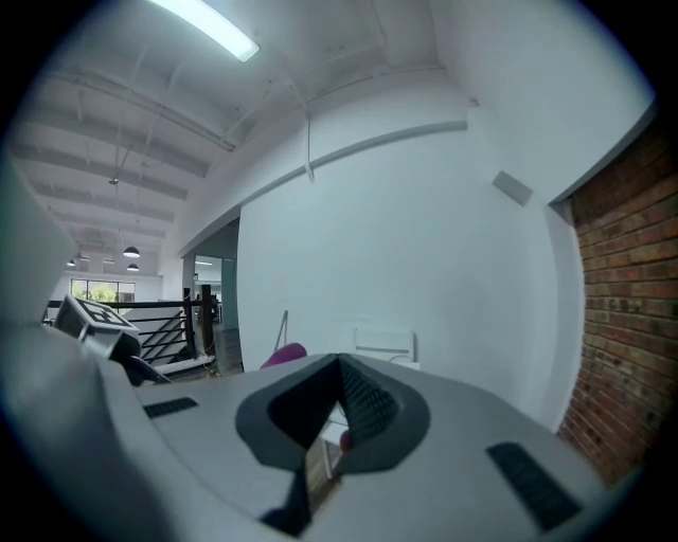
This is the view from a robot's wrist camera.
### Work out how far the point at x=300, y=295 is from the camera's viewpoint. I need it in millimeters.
Close to 1152 mm.

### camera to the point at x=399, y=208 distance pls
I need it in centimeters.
Maybe 88 cm.

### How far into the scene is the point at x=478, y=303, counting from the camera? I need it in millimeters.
Maybe 670 mm.

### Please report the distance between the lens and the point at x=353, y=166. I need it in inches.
I'd estimate 41 in.

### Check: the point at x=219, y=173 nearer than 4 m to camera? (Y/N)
Y

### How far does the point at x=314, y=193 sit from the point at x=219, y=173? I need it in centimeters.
Roughly 226 cm in a straight line.

